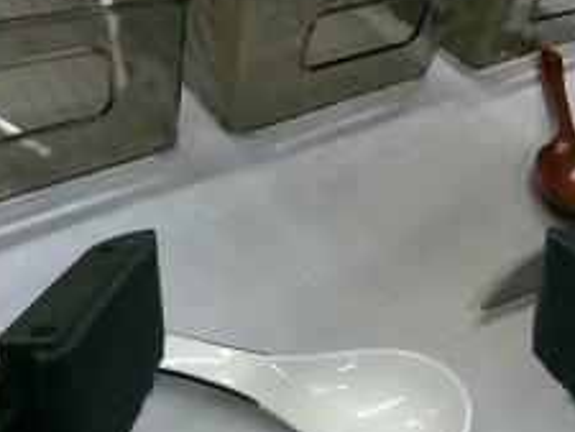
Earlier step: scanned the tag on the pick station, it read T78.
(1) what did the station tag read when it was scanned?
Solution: It read T78.
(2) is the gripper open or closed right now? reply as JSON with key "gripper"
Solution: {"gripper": "open"}
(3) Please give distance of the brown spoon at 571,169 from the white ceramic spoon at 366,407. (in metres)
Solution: Somewhere around 0.179 meters.
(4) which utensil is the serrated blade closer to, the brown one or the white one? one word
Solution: brown
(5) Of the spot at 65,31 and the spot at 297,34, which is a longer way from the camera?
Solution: It's the spot at 297,34.
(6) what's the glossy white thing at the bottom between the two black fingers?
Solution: It's a white spoon.
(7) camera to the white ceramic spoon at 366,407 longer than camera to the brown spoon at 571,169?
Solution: Nope.
